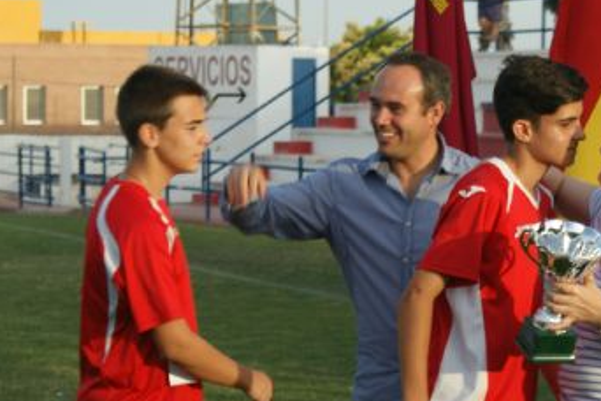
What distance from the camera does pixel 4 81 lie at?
72.5 meters

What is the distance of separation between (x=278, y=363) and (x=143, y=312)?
9150mm

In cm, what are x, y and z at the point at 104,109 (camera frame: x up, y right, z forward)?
(328, -711, 7463)

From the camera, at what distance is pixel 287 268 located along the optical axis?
22760 millimetres

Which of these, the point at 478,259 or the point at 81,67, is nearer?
the point at 478,259

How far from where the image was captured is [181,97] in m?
5.57

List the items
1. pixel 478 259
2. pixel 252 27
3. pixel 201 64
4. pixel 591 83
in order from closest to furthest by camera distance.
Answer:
pixel 478 259
pixel 591 83
pixel 201 64
pixel 252 27

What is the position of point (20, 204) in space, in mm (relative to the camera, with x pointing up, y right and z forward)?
(-82, -5144, 37710)

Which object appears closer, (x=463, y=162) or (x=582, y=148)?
(x=463, y=162)

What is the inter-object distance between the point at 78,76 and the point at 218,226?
1713 inches

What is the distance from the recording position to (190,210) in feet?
117

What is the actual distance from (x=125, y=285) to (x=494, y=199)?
1.00m

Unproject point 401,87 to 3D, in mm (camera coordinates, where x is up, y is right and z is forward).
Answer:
(300, 268, 5437)

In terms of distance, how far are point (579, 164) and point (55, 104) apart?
2638 inches

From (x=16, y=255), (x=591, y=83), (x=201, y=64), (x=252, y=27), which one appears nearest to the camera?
(x=591, y=83)

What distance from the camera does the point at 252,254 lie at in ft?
82.0

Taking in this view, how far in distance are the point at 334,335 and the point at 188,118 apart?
420 inches

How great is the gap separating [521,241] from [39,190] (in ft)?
117

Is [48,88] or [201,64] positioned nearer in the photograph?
[201,64]

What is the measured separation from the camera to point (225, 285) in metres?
20.7

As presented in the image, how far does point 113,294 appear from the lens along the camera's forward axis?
540cm

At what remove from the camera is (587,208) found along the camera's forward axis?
576cm

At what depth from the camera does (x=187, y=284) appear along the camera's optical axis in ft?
18.0
